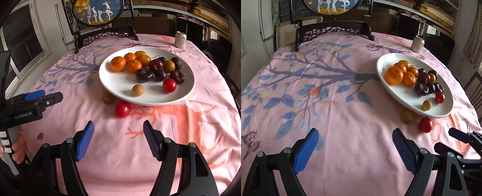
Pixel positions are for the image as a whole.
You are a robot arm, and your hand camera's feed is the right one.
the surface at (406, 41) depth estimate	599 mm
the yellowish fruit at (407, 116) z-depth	187 mm
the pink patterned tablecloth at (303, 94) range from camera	208 mm
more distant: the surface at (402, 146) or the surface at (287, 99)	The surface at (287, 99)
